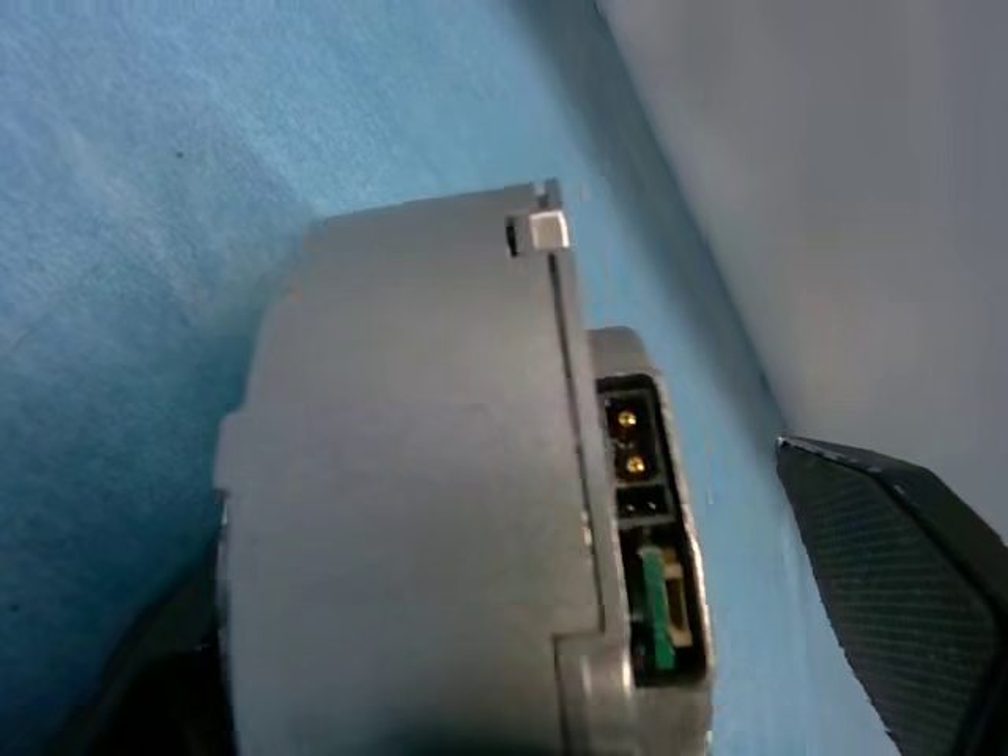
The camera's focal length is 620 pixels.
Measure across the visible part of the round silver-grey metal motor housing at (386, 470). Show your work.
Actual span ≈ 5.2 cm
Edges: (214, 472), (681, 467)
Apparent span = √((681 - 214)² + (472 - 467)²) = 467 px
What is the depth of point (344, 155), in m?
0.125
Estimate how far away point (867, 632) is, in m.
0.079
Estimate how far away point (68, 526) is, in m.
0.078
